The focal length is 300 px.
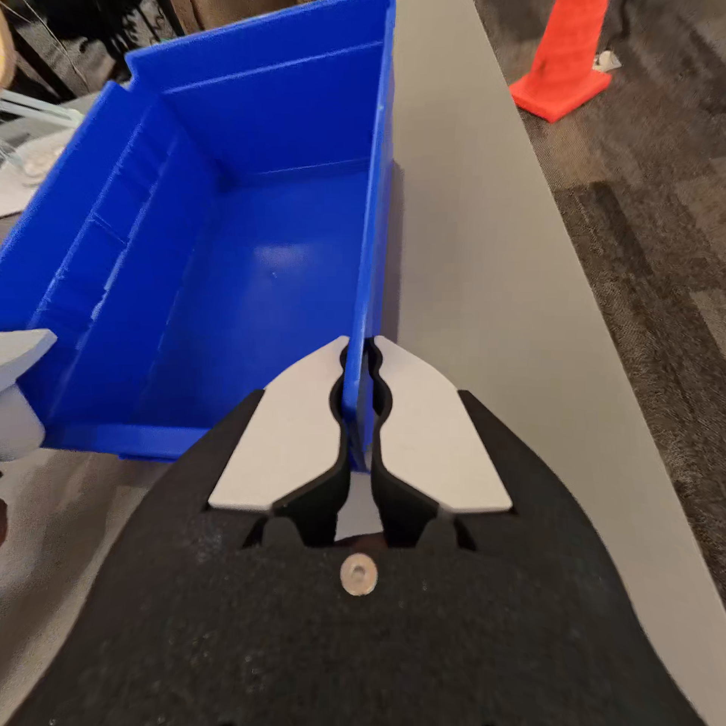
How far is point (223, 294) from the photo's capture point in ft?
0.844

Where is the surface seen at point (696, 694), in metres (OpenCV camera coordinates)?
(0.132, 0.131, 0.120)

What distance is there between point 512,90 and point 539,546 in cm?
185.1

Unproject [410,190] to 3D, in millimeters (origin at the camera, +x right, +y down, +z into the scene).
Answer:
(41, -149, 264)

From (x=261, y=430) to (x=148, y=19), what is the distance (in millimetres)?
3719

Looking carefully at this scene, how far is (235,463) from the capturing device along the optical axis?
72mm

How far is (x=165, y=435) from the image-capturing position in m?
0.148

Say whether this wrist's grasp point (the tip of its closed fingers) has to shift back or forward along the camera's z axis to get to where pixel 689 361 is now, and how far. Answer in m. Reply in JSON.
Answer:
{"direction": "forward", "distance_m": 0.667}

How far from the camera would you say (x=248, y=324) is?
0.240 m

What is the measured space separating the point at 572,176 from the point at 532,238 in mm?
1270

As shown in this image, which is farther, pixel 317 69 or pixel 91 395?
pixel 317 69

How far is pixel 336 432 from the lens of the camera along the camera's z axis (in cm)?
8.0

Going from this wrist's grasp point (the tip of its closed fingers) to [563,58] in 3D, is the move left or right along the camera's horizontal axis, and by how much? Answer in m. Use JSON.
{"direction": "right", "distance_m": 0.759}

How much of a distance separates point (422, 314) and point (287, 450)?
162 millimetres

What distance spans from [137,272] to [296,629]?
10.74 inches

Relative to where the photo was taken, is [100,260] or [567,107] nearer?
[100,260]

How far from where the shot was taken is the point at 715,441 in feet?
2.403

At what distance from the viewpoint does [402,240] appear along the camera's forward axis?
0.244m

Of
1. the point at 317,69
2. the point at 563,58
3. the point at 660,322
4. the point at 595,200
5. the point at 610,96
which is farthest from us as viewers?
the point at 610,96

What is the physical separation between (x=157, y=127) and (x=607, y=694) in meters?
0.377

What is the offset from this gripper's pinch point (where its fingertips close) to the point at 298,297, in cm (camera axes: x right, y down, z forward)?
(-5.0, -4.3, 9.7)

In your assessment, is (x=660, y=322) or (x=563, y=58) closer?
(x=660, y=322)

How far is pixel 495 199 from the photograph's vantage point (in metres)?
0.240

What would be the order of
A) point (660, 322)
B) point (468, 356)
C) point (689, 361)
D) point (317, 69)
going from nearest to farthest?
point (468, 356) < point (317, 69) < point (689, 361) < point (660, 322)

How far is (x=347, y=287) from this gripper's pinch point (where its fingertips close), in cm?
10.3

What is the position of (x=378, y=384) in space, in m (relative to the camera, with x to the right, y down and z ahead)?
(0.005, 0.007, 0.099)

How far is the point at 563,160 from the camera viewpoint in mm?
1165
